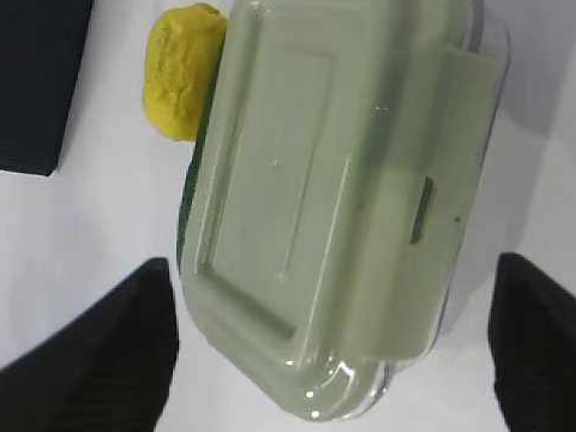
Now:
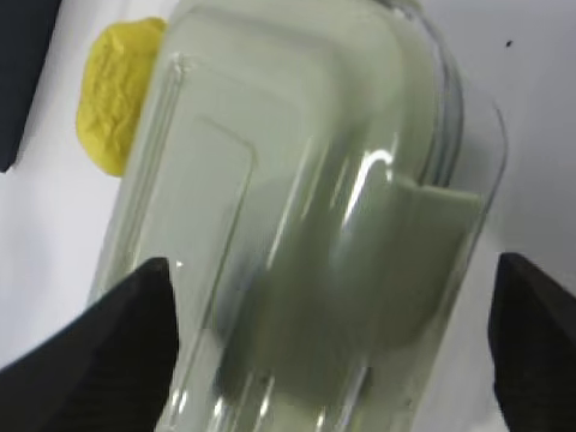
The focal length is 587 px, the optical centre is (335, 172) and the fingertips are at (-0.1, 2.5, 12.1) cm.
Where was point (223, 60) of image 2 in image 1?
out of view
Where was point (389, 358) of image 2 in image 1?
[446, 177]
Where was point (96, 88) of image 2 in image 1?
[161, 65]
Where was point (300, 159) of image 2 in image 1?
[371, 55]
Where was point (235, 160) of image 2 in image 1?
[316, 70]
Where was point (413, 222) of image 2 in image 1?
[456, 76]
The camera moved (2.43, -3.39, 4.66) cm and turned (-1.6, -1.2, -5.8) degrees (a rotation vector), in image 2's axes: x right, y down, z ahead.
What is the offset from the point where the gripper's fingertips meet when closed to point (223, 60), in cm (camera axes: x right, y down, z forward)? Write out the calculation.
In image 1: out of view, so can't triangulate
Depth ≈ 13.4 cm
Right of the camera = (x - centre x) · depth / focal length = (223 - 335) · 13.4 / 587 = -2.6 cm
Down from the camera = (y - centre y) · depth / focal length = (60 - 172) · 13.4 / 587 = -2.6 cm
From the fingertips = (right, down, depth) - fingertips = (-2.6, -2.6, 13.4) - (-0.1, 2.5, 12.1) = (-2.5, -5.1, 1.3) cm
Between the fingers? no
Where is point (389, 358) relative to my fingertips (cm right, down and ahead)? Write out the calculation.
In image 1: (446, 177)
Lens distortion: small
Corrected for the turn = (446, 177) rotated by (1.6, 1.2, 5.8) degrees = (459, 172)
Shift in y = 172 - 358 = -186 px
Pixels from centre = 172 - 172 = 0 px
Depth = (focal length · move down - pixels from centre · move ahead) / shift = (587 · (-3.39) - 0 · 4.66) / (-186) = (-1989.93 - 0) / (-186) = -1989.93 / (-186) = 10.7 cm
Right of the camera = (x - centre x) · depth / focal length = (389 - 335) · 10.7 / 587 = 1.0 cm
Down from the camera = (y - centre y) · depth / focal length = (358 - 172) · 10.7 / 587 = 3.4 cm
From the fingertips = (right, down, depth) - fingertips = (1.0, 3.4, 10.7) - (-0.1, 2.5, 12.1) = (1.1, 0.9, -1.4) cm
Between the fingers? yes
